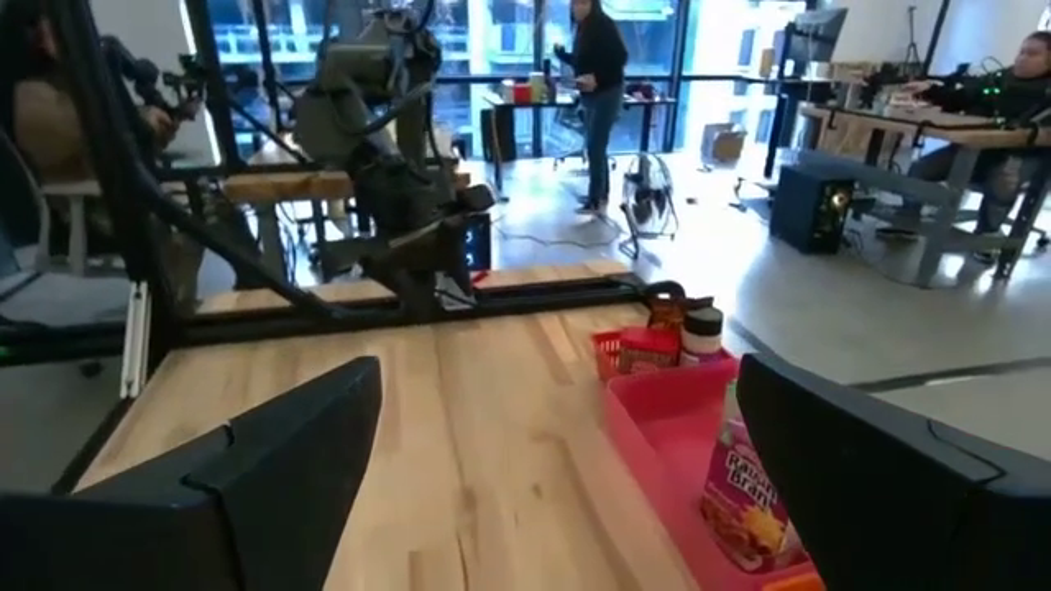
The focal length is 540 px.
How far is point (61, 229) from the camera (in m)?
2.062
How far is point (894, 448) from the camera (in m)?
0.069
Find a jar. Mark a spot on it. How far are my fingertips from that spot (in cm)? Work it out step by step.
Where the fingertips would meet: pixel (573, 383), depth ≈ 10.9 cm
Jar: pixel (702, 322), depth ≈ 62.2 cm
Ahead = object depth - fingertip depth = 62.2 - 10.9 = 51.3 cm
Right of the fingertips ≈ 19.9 cm
Down from the fingertips ≈ 1.7 cm
Total distance = √(ahead² + right² + down²) = √(51.3² + 19.9² + 1.7²) = 55.1 cm
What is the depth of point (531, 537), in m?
0.476
